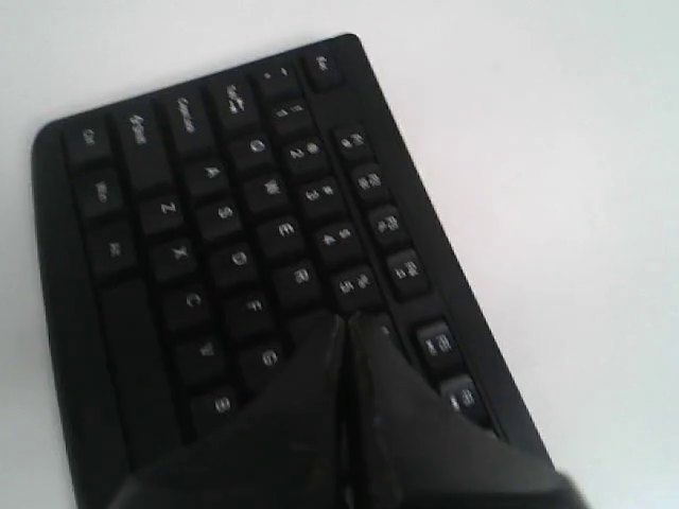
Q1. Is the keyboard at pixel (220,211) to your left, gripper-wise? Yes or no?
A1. Yes

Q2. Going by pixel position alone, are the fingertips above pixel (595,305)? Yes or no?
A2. No

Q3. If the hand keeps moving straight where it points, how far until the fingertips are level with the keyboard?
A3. 8.8 centimeters

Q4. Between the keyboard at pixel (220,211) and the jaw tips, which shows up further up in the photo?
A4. The keyboard at pixel (220,211)

